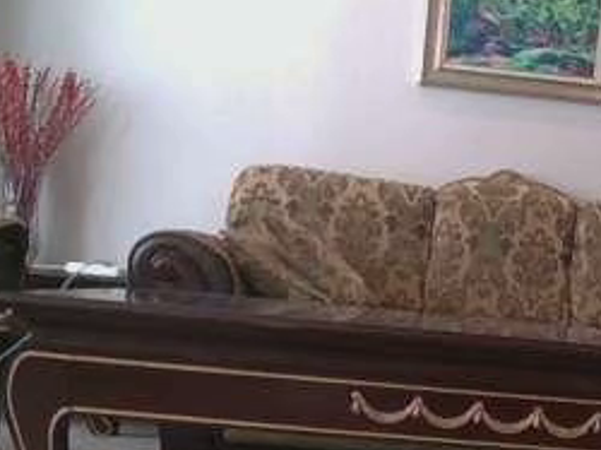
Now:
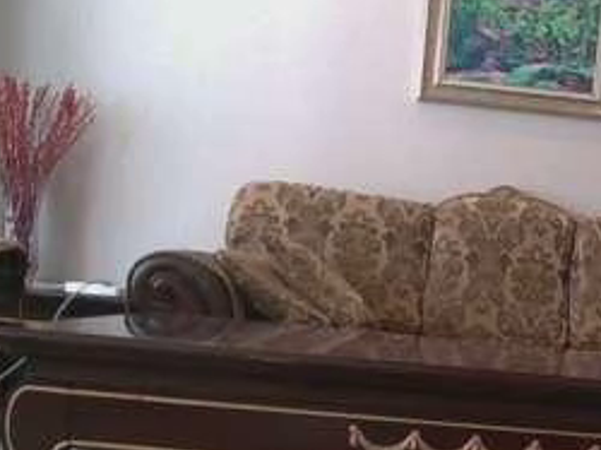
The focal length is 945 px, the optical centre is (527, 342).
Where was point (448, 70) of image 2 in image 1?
[449, 55]
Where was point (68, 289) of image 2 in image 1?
[69, 270]
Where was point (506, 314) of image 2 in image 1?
[507, 296]
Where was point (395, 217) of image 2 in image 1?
[396, 201]
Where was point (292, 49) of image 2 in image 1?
[293, 33]
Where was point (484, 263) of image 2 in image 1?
[485, 246]
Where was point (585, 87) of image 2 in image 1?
[586, 72]
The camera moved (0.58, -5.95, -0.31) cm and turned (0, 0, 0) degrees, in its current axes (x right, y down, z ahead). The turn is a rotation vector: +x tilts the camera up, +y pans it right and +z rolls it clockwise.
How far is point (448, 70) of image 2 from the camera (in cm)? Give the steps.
Match in image 1: (449, 55)
Lens distortion: small
Corrected for the turn = (449, 55) rotated by (0, 0, 0) degrees = (449, 55)
Disparity in y = 55 - 70 = -15 px
Pixels from centre = 55 - 342 = -287 px
Depth = (focal length × move down - pixels from centre × move ahead) / disparity = (945 × (-5.95) - (-287) × (-0.31)) / (-15) = (-5622.75 - 88.97) / (-15) = -5711.72 / (-15) = 380.8 cm
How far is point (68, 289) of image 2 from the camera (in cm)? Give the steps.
Match in image 1: (69, 270)
Lens distortion: small
Corrected for the turn = (69, 270) rotated by (0, 0, 0) degrees = (69, 270)
Disparity in y = 270 - 289 = -19 px
Pixels from centre = 270 - 342 = -72 px
Depth = (focal length × move down - pixels from centre × move ahead) / disparity = (945 × (-5.95) - (-72) × (-0.31)) / (-19) = (-5622.75 - 22.32) / (-19) = -5645.07 / (-19) = 297.1 cm
